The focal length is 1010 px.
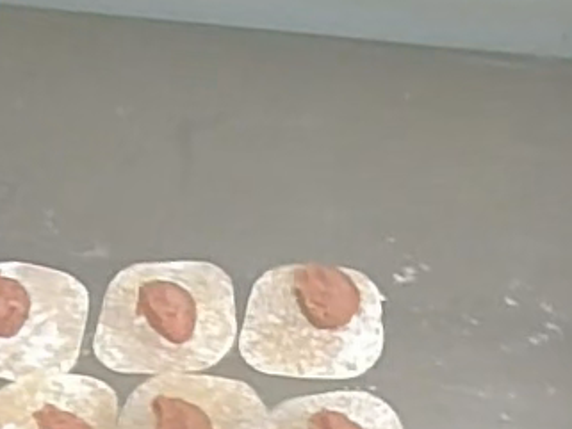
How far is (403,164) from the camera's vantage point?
0.660m

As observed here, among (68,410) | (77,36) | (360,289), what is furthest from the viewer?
(77,36)

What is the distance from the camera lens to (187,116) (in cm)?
69.9

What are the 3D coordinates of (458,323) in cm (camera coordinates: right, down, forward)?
(9.9, 6.2, 58.3)

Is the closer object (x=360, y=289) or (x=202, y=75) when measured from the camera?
(x=360, y=289)

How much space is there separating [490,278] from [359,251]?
79 mm

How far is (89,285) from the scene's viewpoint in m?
0.598

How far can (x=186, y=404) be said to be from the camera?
0.526 meters

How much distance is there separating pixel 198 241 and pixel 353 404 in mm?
147

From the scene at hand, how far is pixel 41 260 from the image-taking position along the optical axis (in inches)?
24.08

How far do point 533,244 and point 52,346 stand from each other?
0.295 metres

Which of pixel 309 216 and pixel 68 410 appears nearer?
pixel 68 410

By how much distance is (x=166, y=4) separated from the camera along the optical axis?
80.8cm

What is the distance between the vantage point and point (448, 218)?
632 millimetres

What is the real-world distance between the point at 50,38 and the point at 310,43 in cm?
19.4

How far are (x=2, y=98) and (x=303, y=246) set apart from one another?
0.250 metres

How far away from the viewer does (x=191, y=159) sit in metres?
0.671

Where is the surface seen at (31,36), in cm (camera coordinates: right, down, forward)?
(-19.0, -13.3, 74.9)

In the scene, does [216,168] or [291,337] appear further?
[216,168]

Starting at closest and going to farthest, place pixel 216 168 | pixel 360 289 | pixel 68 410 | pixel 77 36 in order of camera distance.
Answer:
pixel 68 410, pixel 360 289, pixel 216 168, pixel 77 36

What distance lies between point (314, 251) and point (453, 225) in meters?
0.088

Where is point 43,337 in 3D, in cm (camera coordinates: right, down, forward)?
(-13.9, 7.0, 57.2)

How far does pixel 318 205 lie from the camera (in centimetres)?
64.0
